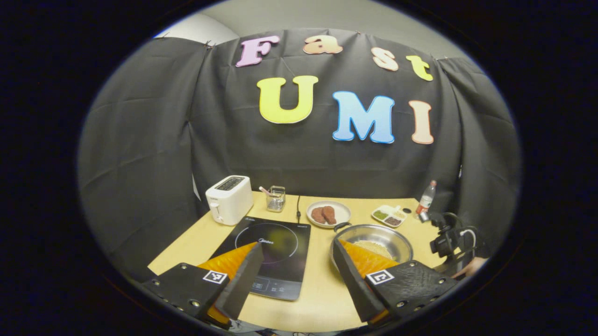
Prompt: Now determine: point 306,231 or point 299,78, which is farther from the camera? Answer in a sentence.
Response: Point 299,78 lies farther out.

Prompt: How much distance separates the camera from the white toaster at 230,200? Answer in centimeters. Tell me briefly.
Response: 45.4 cm.

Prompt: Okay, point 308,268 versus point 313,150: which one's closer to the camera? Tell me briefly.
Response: Point 308,268, by the look of it.

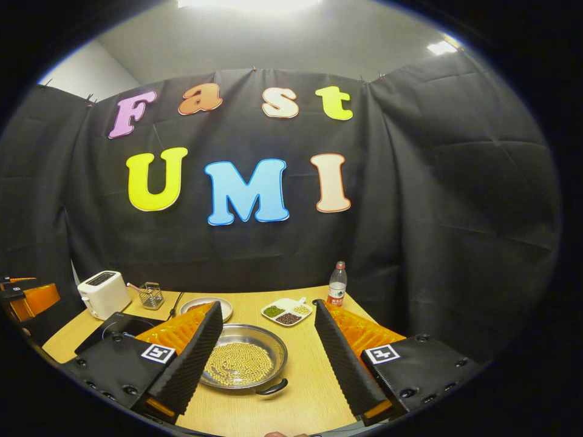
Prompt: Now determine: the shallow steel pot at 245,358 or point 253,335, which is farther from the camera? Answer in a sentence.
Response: Point 253,335 lies farther out.

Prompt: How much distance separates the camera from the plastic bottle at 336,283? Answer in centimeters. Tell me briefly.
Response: 61.6 cm.

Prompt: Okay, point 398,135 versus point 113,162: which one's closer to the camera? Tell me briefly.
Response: Point 113,162, by the look of it.

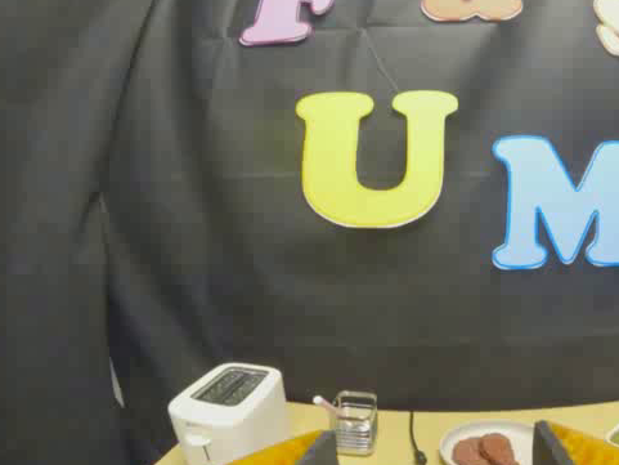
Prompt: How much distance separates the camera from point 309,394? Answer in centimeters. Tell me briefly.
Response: 71.7 cm.

